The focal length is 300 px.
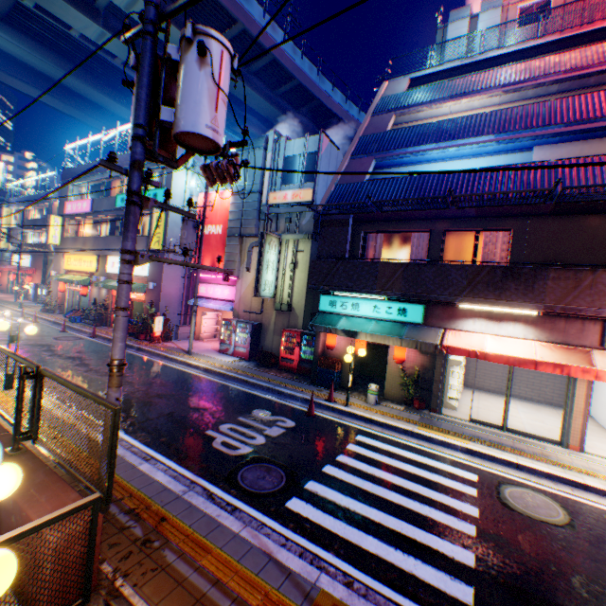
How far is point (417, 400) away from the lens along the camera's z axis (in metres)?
11.5

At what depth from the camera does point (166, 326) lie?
1997cm

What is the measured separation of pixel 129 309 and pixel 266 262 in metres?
11.3

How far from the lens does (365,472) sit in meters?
7.28

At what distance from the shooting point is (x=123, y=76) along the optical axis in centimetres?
3353

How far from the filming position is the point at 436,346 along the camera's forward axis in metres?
10.3

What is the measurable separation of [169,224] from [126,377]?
10800mm

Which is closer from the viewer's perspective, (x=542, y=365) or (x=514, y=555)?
(x=514, y=555)

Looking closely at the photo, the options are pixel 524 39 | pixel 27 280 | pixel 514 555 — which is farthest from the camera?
pixel 27 280

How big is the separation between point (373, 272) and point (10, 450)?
33.6ft

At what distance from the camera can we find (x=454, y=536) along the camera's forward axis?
5488 mm

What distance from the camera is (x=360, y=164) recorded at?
44.9ft

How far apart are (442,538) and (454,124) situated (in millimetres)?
14272

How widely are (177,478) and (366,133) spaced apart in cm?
1605

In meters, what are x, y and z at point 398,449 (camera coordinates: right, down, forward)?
(2.71, 4.16, 8.62)

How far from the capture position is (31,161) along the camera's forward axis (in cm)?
7950

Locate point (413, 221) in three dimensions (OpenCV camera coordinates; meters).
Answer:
(4.32, -3.21, 11.88)

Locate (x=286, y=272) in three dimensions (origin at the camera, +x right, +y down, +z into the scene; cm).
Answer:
(-92, -170, 1675)

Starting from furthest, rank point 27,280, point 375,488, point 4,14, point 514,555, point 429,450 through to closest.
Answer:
point 27,280, point 4,14, point 429,450, point 375,488, point 514,555

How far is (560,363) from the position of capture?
866 cm

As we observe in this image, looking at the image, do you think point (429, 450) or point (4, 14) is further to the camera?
point (4, 14)

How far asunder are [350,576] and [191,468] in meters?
3.87

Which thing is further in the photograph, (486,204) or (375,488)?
(486,204)
